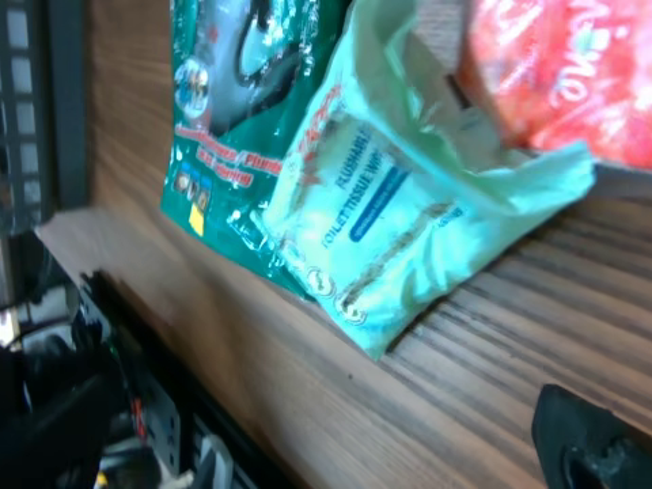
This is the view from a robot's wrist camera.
Is the green packet at (251,45) less than 0.1 m from where the fingers end?
Answer:
No.
